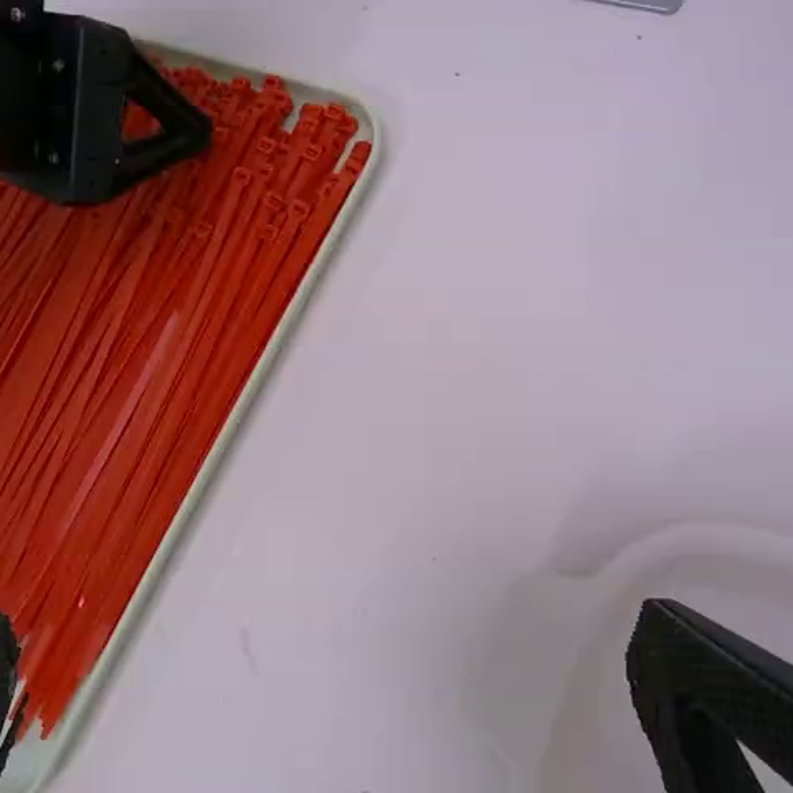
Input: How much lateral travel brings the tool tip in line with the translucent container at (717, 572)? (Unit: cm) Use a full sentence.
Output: The lateral move that lines the hand up with the translucent container at (717, 572) is 13.7 centimeters to the right.
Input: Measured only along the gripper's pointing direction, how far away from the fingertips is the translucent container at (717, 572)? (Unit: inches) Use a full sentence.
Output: In the gripper's forward direction, the gap from the tips to the translucent container at (717, 572) measures 4.2 inches.
